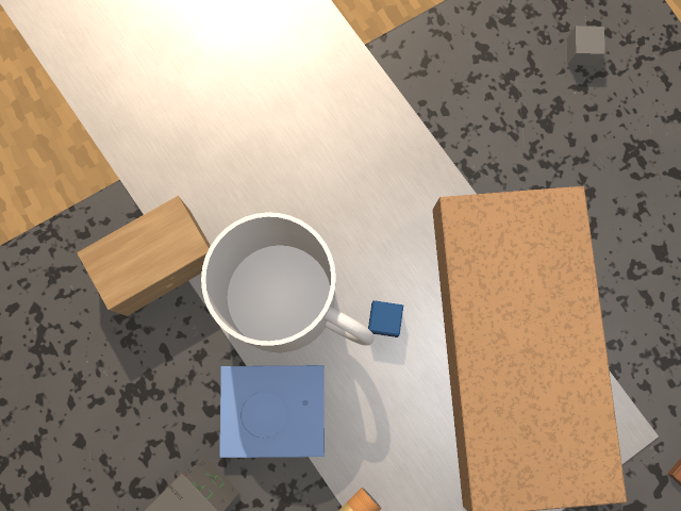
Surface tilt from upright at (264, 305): 90°
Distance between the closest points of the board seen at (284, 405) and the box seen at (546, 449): 0.10 metres
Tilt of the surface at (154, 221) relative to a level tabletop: 0°
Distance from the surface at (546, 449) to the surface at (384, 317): 0.15 metres
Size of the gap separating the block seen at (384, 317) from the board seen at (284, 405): 0.04 metres
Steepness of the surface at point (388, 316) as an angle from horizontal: 0°
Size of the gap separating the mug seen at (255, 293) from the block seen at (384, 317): 0.01 metres
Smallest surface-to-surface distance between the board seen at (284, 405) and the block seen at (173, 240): 0.07 metres
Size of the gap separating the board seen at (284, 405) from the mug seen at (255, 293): 0.01 metres
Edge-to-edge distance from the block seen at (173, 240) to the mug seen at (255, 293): 0.01 metres
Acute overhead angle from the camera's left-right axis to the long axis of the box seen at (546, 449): 85°
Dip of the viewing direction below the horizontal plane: 81°
